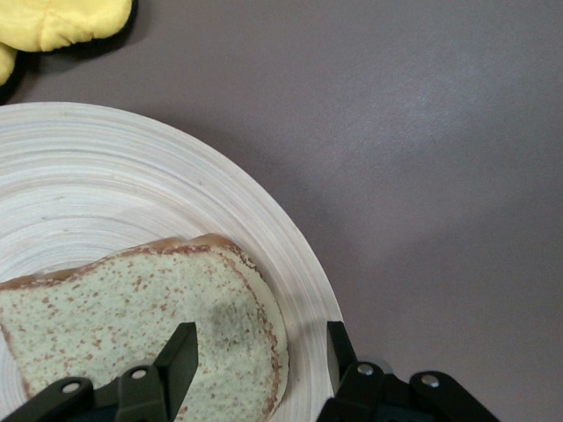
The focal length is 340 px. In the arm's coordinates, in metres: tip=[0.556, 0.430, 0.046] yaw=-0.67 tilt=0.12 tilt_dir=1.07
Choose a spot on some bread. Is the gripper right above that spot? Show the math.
Bread: pixel (132, 316)
Spot straight below the gripper: (262, 331)
Error right in the picture ≈ -0.068 m
Error up in the picture ≈ 0.006 m
Picture right, in the arm's axes = (cos(yaw), sin(yaw)) = (cos(-0.67), sin(-0.67)) = (0.784, -0.621)
Picture up, in the arm's axes = (-sin(yaw), cos(yaw)) = (0.621, 0.784)
Move = error right × picture right + error up × picture up = -0.068 × (0.784, -0.621) + 0.006 × (0.621, 0.784) = (-0.050, 0.047) m
Goal = tip + move = (0.556, 0.430) + (-0.050, 0.047) = (0.506, 0.477) m
Distance to move = √((-0.050)² + 0.047²) = 0.069 m
Lined up (within 0.02 m)? 0.069 ≥ 0.02, so no
